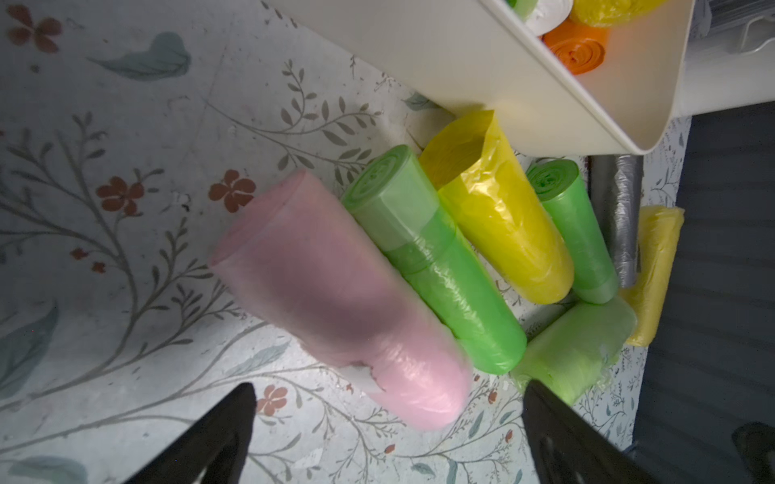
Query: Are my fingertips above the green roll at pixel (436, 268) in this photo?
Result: No.
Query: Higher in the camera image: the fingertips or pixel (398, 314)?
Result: Pixel (398, 314).
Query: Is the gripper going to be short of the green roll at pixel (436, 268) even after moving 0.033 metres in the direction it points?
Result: Yes.
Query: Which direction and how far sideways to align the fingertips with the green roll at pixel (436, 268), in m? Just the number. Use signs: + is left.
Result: -0.024
